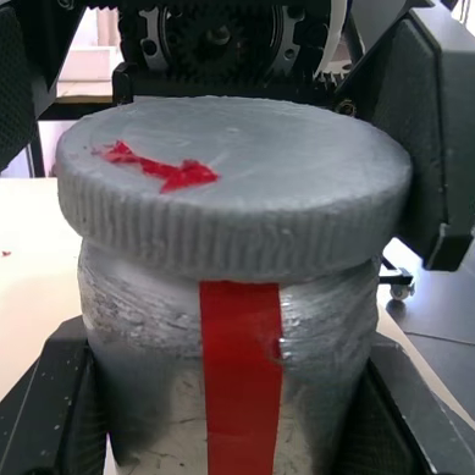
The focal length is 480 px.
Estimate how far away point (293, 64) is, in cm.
12.5
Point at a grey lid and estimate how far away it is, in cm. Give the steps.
Position in the image: (337, 189)
Endpoints: (59, 181), (405, 196)
Span in pixels = sqrt((405 - 59)**2 + (196 - 181)**2) = 346 px
Real span ~ 4.4 cm
Distance from the camera = focal length * real span / span in pixels = 480 * 4.4 / 346 = 6.1 cm
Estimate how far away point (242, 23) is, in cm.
12.0
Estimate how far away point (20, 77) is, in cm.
8.7
